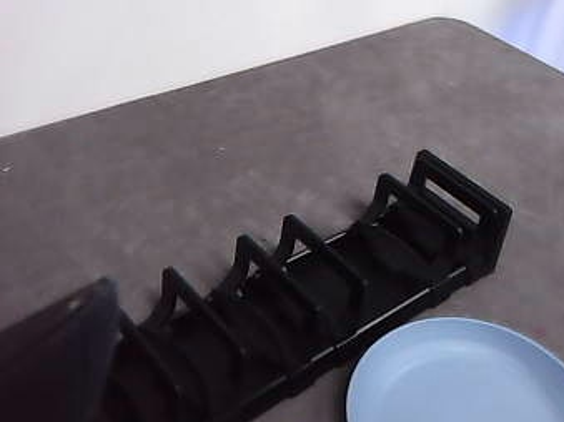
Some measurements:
distance from camera to the spot at 331,311 (centimeters) = 64.5
nearest pick (the spot at 484,138, the spot at 390,283) = spot at 390,283
further back: the spot at 340,240 or the spot at 365,30 = spot at 365,30
